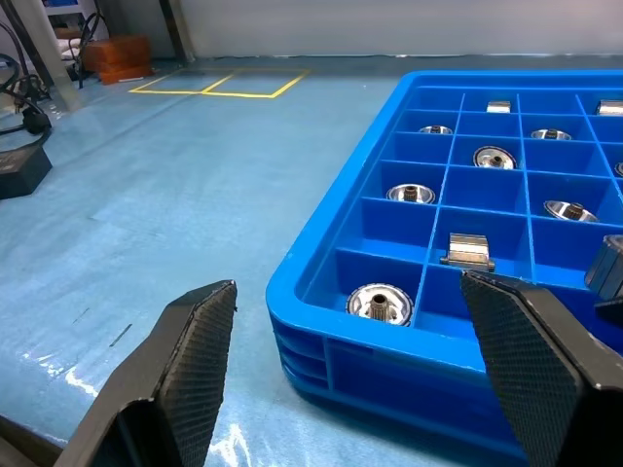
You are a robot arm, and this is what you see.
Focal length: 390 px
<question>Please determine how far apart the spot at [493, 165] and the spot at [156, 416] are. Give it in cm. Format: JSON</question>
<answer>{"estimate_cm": 28.9}</answer>
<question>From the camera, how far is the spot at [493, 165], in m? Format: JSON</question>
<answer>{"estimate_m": 0.287}</answer>
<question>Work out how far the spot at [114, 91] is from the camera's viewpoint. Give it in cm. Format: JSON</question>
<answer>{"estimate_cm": 70.0}</answer>
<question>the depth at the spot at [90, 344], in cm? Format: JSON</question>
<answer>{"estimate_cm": 22.5}</answer>
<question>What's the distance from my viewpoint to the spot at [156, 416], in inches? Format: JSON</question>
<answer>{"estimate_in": 2.4}</answer>
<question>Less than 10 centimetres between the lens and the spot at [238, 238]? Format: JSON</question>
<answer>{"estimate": false}</answer>
